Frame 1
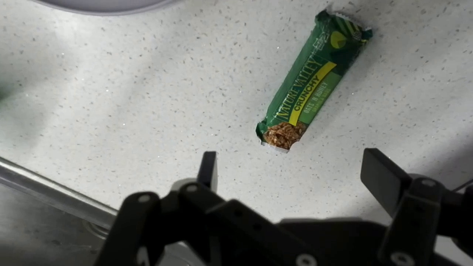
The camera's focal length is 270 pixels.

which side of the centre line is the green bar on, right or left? right
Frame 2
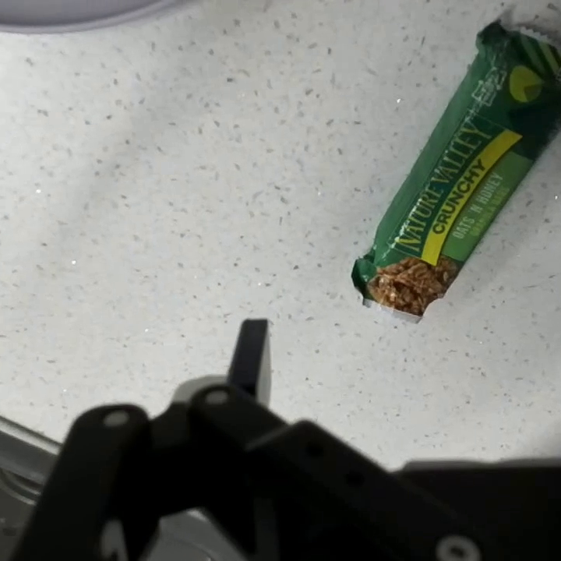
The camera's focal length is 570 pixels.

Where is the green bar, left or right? right
